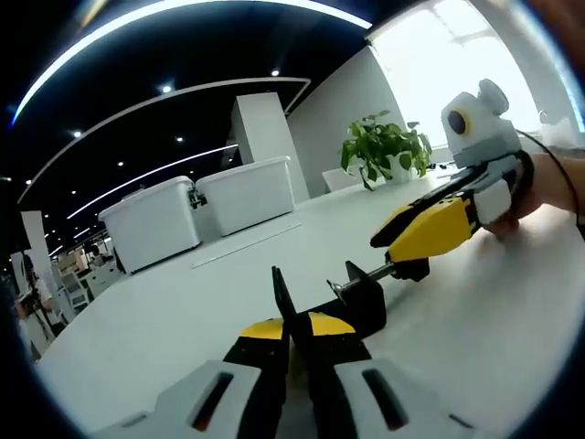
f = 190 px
From the camera, the spot at <389, 131> is more distant than the black knob @ <411, 271> by 54.2 cm.
From the camera, the potted plant @ <385, 146> is more distant than the black clamp fixture @ <362, 302> by 56.2 cm.
The white desk @ <164, 320> and the potted plant @ <385, 146> sit about 82.4 cm from each other.
